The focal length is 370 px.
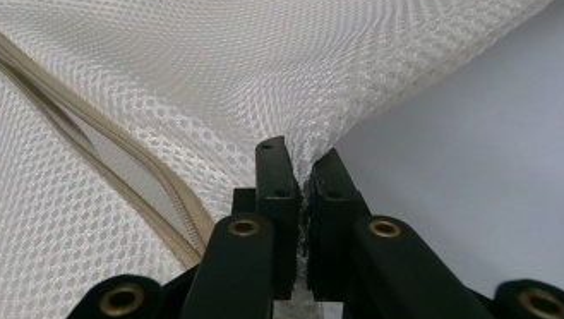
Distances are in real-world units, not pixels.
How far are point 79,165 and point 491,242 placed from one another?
0.18 metres

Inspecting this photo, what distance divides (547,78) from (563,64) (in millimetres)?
10

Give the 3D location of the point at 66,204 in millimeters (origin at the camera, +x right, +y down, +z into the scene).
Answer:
(-85, 18, 141)

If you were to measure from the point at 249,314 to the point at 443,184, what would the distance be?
0.15 metres

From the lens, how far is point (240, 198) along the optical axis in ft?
0.28

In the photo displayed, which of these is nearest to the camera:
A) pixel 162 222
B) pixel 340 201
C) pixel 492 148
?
pixel 340 201

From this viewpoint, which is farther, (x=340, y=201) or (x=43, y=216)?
(x=43, y=216)

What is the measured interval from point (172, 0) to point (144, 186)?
0.14 m

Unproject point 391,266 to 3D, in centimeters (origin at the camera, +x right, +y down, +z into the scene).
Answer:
(1.8, 1.7, 6.2)

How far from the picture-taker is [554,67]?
187 mm

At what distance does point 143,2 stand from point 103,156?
11.7 cm

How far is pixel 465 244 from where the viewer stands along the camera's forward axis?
0.536 ft

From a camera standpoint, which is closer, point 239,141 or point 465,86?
point 239,141

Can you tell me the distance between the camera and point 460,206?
0.17m

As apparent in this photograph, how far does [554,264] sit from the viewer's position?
0.499 ft

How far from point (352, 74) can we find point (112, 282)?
3.42 inches

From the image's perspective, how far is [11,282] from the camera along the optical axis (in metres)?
0.13

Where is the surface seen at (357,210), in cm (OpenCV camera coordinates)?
(1.5, 1.0, 7.7)

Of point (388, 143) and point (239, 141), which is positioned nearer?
point (239, 141)

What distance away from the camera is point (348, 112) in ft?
0.34

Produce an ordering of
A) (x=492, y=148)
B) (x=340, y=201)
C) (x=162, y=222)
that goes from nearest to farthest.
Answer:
(x=340, y=201) < (x=162, y=222) < (x=492, y=148)

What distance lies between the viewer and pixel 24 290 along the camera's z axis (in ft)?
0.41

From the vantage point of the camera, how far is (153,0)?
222 millimetres
